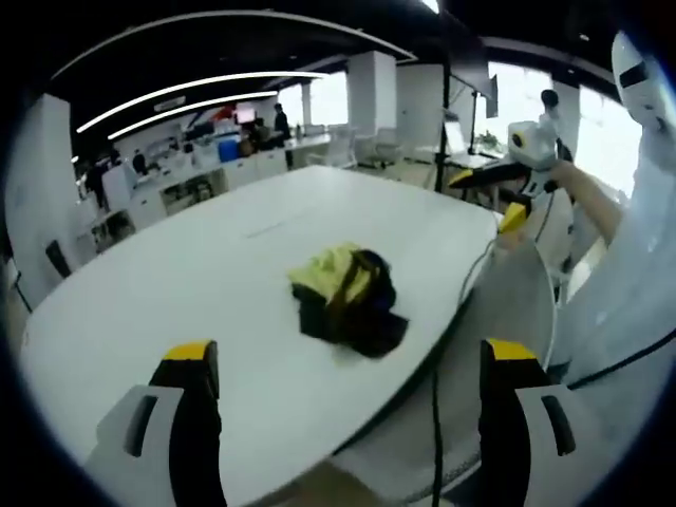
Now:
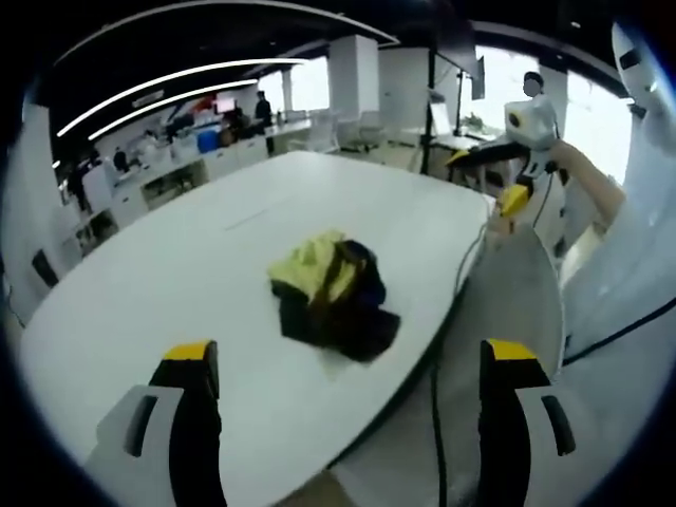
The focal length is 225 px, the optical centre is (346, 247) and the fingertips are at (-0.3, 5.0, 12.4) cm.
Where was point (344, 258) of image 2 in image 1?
[361, 265]
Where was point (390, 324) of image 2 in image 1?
[398, 326]
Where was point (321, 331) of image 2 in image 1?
[336, 331]
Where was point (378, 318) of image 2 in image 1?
[388, 320]
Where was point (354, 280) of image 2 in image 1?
[368, 285]
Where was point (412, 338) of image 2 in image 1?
[418, 339]
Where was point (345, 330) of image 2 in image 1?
[358, 330]
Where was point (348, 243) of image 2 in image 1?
[364, 252]
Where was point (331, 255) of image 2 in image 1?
[348, 262]
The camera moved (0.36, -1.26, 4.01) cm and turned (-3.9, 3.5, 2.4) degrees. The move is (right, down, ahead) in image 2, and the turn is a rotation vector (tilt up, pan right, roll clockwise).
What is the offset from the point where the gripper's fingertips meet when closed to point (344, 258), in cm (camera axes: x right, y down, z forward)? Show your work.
In image 1: (361, 265)
Lens distortion: small
Without the rotation = (361, 265) rotated by (3.9, -3.5, -2.4) degrees = (348, 249)
Parallax in y = 249 - 258 = -9 px, too small to triangulate
Depth by eye ≈ 33.6 cm
Right of the camera = (x - centre x) * depth / focal length = (344 - 346) * 33.6 / 225 = -0.3 cm
Down from the camera = (y - centre y) * depth / focal length = (258 - 247) * 33.6 / 225 = 1.6 cm
Offset = (right, down, depth) - fingertips = (-0.3, 1.6, 33.6) - (-0.3, 5.0, 12.4) = (0.0, -3.4, 21.2) cm
Is that point where the fingertips would close? no
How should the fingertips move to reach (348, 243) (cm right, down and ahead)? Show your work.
In image 1: (364, 252)
Lens distortion: small
Without the rotation = (364, 252) rotated by (3.9, -3.5, -2.4) degrees = (350, 236)
Parallax in y = 236 - 243 = -7 px, too small to triangulate
Depth by eye ≈ 35.1 cm
Right of the camera = (x - centre x) * depth / focal length = (348 - 346) * 35.1 / 225 = 0.3 cm
Down from the camera = (y - centre y) * depth / focal length = (243 - 247) * 35.1 / 225 = -0.6 cm
Offset = (right, down, depth) - fingertips = (0.3, -0.6, 35.1) - (-0.3, 5.0, 12.4) = (0.6, -5.6, 22.7) cm
Is that point where the fingertips would close? no
